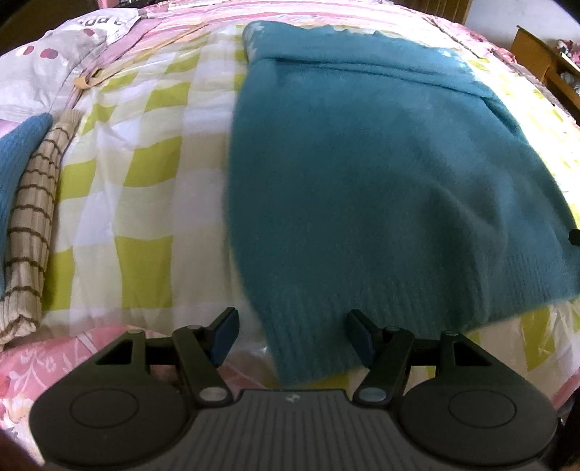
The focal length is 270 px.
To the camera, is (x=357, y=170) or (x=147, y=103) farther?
(x=147, y=103)

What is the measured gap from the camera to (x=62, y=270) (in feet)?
0.55

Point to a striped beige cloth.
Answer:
(32, 232)

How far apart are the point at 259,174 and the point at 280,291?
0.09 metres

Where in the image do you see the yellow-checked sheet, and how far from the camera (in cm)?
(145, 159), 22.0 cm

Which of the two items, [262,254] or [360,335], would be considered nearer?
[360,335]

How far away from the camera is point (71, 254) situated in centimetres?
17.4

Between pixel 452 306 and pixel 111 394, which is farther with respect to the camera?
pixel 452 306

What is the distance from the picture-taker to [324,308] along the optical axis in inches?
6.22

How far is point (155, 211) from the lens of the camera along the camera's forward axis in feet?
0.64

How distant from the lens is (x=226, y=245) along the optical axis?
184 mm

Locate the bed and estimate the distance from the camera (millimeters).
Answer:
(137, 188), 203 millimeters

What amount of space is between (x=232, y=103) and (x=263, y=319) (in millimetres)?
226

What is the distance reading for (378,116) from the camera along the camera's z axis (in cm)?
24.1

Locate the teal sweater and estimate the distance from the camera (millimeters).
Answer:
(380, 174), 202 millimeters

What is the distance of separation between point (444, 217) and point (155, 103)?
324 mm

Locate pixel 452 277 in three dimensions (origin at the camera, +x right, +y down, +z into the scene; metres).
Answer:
(0.110, 0.018, 0.162)

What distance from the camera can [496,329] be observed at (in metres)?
0.17

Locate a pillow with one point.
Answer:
[54, 65]

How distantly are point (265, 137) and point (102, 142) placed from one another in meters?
0.18

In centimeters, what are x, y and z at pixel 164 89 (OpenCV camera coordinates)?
(-16.3, -20.8, 27.2)

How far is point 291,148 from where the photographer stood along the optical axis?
20.9 cm
